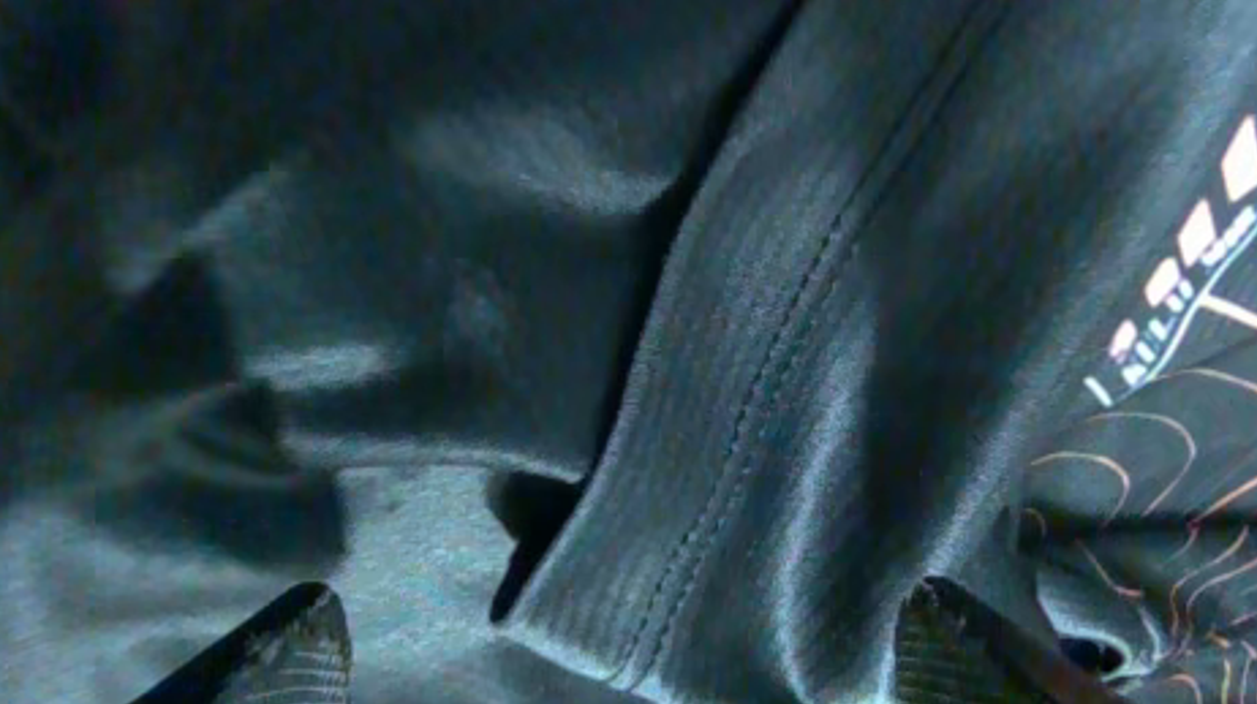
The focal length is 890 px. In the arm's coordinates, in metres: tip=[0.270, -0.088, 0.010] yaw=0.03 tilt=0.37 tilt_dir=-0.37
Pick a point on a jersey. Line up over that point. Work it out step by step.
Jersey: pixel (755, 371)
Where the gripper would land: (590, 563)
Gap right in the image ~ 0.021 m
Gap up in the image ~ 0.020 m
Image right, in the arm's axes = (cos(yaw), sin(yaw)) = (cos(0.03), sin(0.03)) = (1.000, 0.030)
Image up, in the arm's axes = (-sin(yaw), cos(yaw)) = (-0.030, 1.000)
Move = gap right * image right + gap up * image up = 0.021 * (1.000, 0.030) + 0.020 * (-0.030, 1.000) = (0.020, 0.021) m
Target = tip + move = (0.270, -0.088) + (0.020, 0.021) = (0.290, -0.067) m
Distance to move = sqrt(0.020**2 + 0.021**2) = 0.029 m
Lined up to begin with (within 0.02 m)? 0.029 >= 0.02, so no
